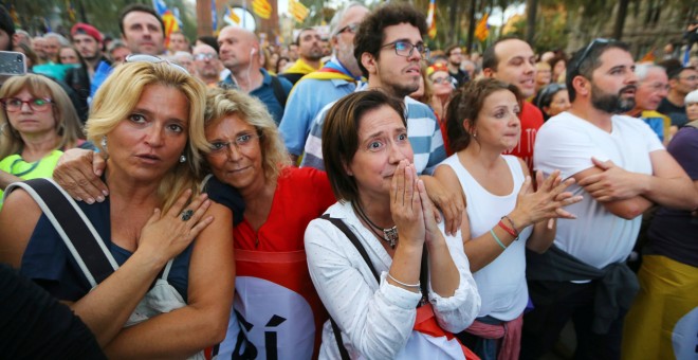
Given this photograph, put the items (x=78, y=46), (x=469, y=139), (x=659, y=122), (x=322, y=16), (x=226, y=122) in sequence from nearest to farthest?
(x=226, y=122)
(x=469, y=139)
(x=659, y=122)
(x=78, y=46)
(x=322, y=16)

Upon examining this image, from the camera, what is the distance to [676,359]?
2.56 metres

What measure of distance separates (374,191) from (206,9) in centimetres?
4375

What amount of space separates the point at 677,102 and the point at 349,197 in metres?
5.76

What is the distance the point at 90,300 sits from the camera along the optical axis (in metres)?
1.30

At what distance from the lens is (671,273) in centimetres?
257

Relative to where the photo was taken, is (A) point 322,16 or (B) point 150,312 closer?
(B) point 150,312

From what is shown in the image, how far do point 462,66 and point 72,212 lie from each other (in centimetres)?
1132

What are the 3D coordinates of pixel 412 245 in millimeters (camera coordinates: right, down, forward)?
(242, 246, 1389)

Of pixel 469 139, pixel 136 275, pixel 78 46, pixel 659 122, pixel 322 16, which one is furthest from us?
pixel 322 16

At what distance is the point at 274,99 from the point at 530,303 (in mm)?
3286

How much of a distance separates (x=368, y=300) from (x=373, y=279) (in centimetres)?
10

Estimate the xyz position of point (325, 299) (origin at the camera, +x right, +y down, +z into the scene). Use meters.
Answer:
(-0.10, 0.49, 1.53)

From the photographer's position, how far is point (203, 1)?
125 feet

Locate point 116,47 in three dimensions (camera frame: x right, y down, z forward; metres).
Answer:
(-3.54, -2.02, 5.61)

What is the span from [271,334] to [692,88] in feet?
20.1

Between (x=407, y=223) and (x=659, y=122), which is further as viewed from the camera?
(x=659, y=122)

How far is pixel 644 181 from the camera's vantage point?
220 centimetres

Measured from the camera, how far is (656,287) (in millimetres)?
2627

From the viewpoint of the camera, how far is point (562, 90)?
4766 mm

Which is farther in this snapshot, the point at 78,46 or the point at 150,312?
the point at 78,46

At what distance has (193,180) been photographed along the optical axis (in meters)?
1.71

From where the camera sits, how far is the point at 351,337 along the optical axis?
4.66 feet
